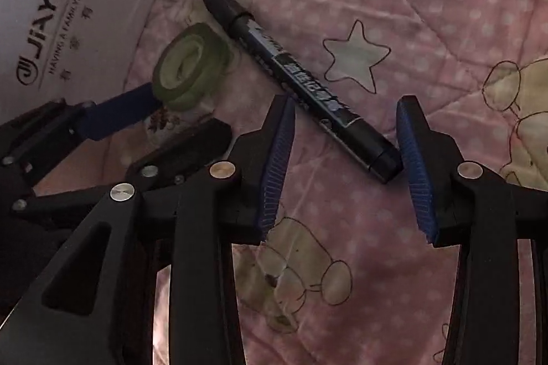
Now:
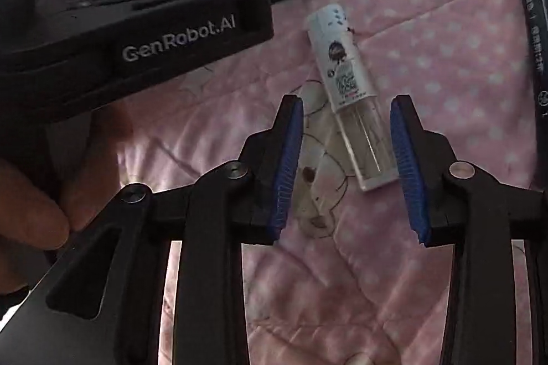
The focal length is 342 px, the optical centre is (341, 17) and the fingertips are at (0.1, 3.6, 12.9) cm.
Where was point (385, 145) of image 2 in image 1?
[340, 265]
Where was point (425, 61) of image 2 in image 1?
[379, 189]
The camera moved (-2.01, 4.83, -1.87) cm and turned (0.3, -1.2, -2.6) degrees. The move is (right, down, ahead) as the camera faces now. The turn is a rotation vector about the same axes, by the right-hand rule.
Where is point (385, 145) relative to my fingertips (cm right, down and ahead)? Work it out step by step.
In image 1: (340, 265)
Lens distortion: too large to triangulate
Depth ≈ 12.6 cm
Right of the camera ≈ 1.7 cm
Down from the camera ≈ 5.0 cm
Offset = (right, down, depth) - fingertips = (1.7, 5.0, 12.6) - (0.1, 3.6, 12.9) = (1.6, 1.4, -0.3) cm
Is that point where the fingertips would close? maybe
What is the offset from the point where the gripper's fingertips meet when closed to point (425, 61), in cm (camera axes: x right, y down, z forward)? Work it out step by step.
In image 1: (379, 189)
Lens distortion: too large to triangulate
Depth ≈ 13.4 cm
Right of the camera = (x - centre x) * depth / focal length = (425 - 341) * 13.4 / 342 = 3.3 cm
Down from the camera = (y - centre y) * depth / focal length = (61 - 17) * 13.4 / 342 = 1.7 cm
Offset = (right, down, depth) - fingertips = (3.3, 1.7, 13.4) - (0.1, 3.6, 12.9) = (3.2, -1.9, 0.5) cm
Is that point where the fingertips would close? maybe
